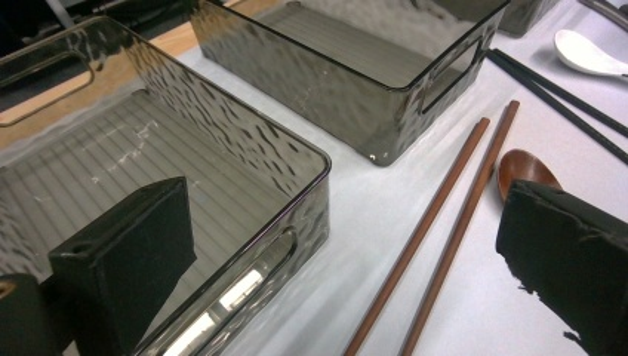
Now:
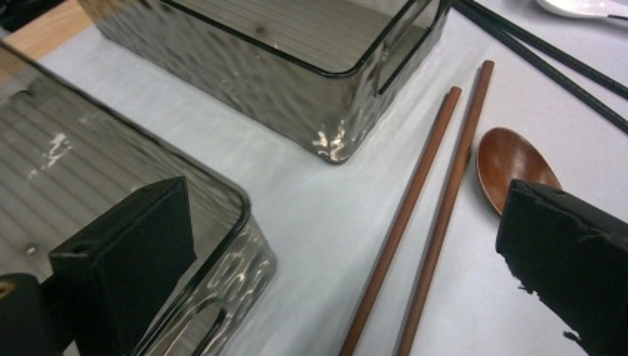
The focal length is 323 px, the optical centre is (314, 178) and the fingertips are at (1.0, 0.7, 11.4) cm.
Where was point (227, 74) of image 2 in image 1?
[305, 88]
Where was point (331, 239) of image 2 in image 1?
[373, 220]
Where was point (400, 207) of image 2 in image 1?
[432, 202]
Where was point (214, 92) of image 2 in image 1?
[288, 103]
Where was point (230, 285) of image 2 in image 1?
[304, 225]
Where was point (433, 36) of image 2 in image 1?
[469, 77]
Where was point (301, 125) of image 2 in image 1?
[358, 131]
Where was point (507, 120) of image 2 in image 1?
[527, 148]
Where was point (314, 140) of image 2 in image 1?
[367, 143]
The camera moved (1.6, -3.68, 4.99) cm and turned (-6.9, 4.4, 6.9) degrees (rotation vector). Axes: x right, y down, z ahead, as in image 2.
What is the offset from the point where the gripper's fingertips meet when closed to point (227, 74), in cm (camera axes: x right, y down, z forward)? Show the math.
Same point in image 1: (305, 88)
Lens distortion: small
Without the rotation = (305, 88) rotated by (6.9, -4.4, -6.9) degrees = (265, 47)
Disparity in x = 265 − 227 = 38 px
Pixels from centre = 265 − 314 = -49 px
Depth = (focal length × move right − pixels from centre × move ahead) / disparity = (323 × 1.6 − (-49) × 4.99) / 38 = (516.8 − (-244.51)) / 38 = 761.31 / 38 = 20.0 cm
Right of the camera = (x − centre x) × depth / focal length = (227 − 314) × 20.0 / 323 = -5.4 cm
Down from the camera = (y − centre y) × depth / focal length = (74 − 178) × 20.0 / 323 = -6.4 cm
From the fingertips = (right, down, depth) − fingertips = (-5.4, -6.4, 20.0) − (1.0, 0.7, 11.4) = (-6.4, -7.1, 8.6) cm
If I closed now, would that point be between the fingertips? no
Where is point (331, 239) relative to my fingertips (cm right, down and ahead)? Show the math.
Same point in image 1: (373, 220)
Lens distortion: small
Without the rotation = (373, 220) rotated by (6.9, -4.4, -6.9) degrees = (350, 175)
Disparity in y = 175 − 239 = -64 px
Pixels from centre = 175 − 178 = -3 px
Depth = (focal length × move down − pixels from centre × move ahead) / disparity = (323 × (-3.68) − (-3) × 4.99) / (-64) = (-1188.64 − (-14.97)) / (-64) = -1173.67 / (-64) = 18.3 cm
Right of the camera = (x − centre x) × depth / focal length = (331 − 314) × 18.3 / 323 = 1.0 cm
Down from the camera = (y − centre y) × depth / focal length = (239 − 178) × 18.3 / 323 = 3.5 cm
From the fingertips = (right, down, depth) − fingertips = (1.0, 3.5, 18.3) − (1.0, 0.7, 11.4) = (0.0, 2.8, 6.9) cm
If I closed now, would that point be between the fingertips? no
